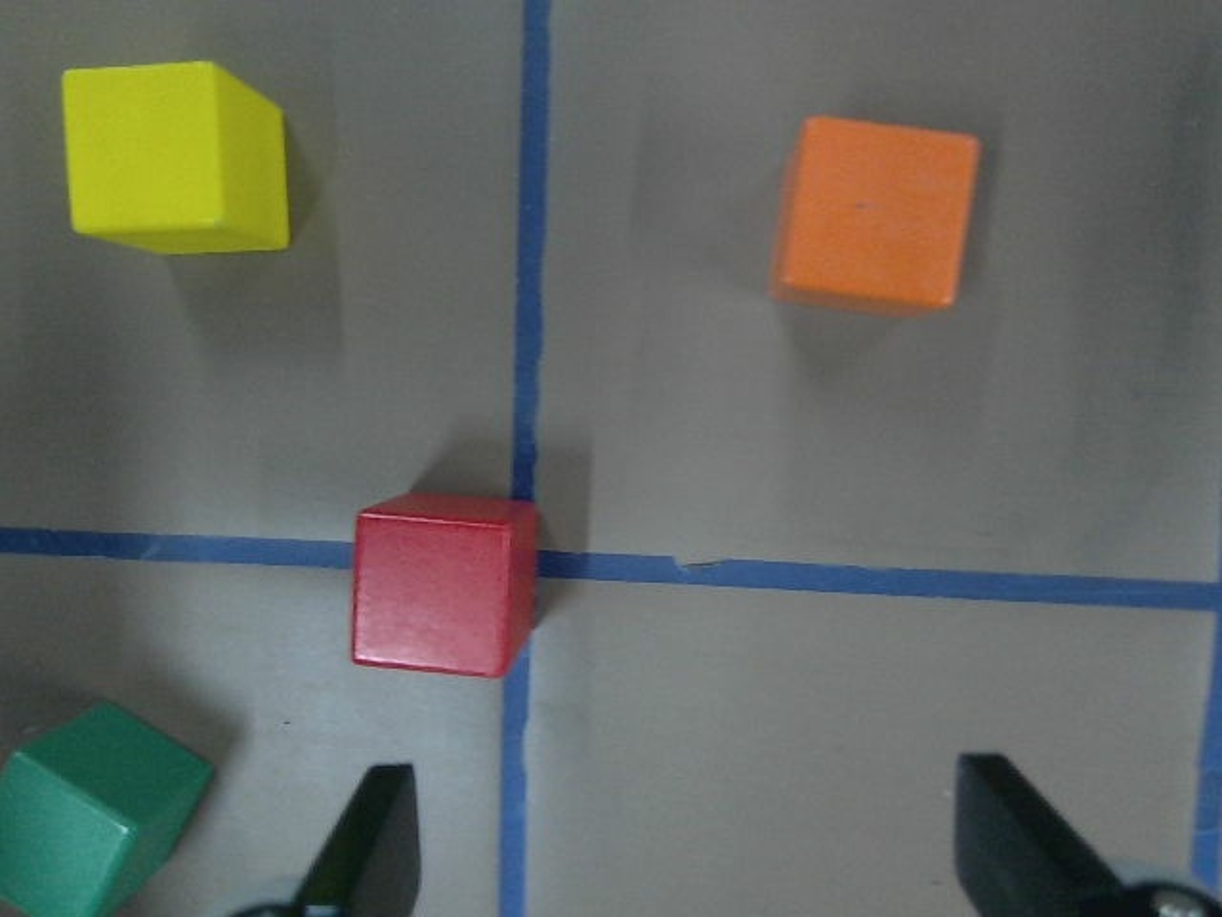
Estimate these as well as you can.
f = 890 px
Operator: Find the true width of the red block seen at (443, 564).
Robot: I'd say 6.0 cm.
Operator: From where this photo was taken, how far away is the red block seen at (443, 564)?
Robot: The red block seen at (443, 564) sits about 27.0 cm away.
